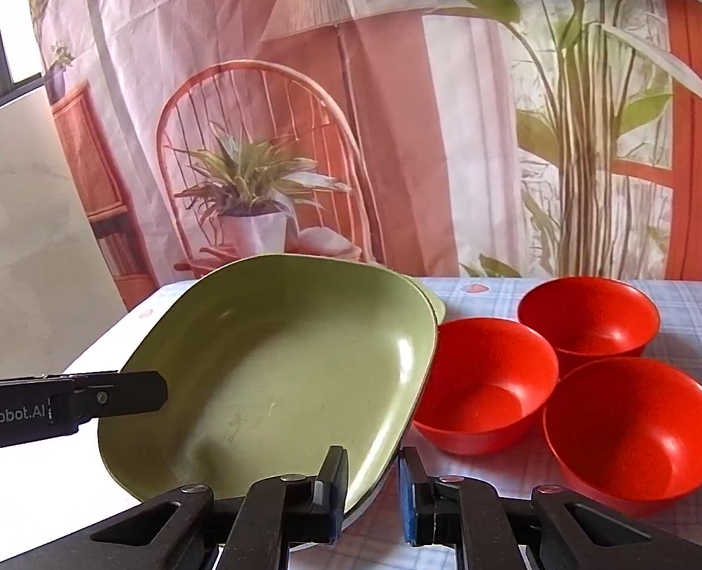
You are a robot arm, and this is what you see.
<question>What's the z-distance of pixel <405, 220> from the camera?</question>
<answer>Approximately 64.1 cm</answer>
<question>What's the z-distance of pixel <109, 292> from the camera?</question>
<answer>Approximately 113.3 cm</answer>
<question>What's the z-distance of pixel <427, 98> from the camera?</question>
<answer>Approximately 53.3 cm</answer>
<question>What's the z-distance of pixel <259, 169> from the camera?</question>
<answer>Approximately 69.3 cm</answer>
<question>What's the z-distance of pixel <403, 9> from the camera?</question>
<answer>Approximately 48.3 cm</answer>
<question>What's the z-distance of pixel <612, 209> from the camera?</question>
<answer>Approximately 49.0 cm</answer>
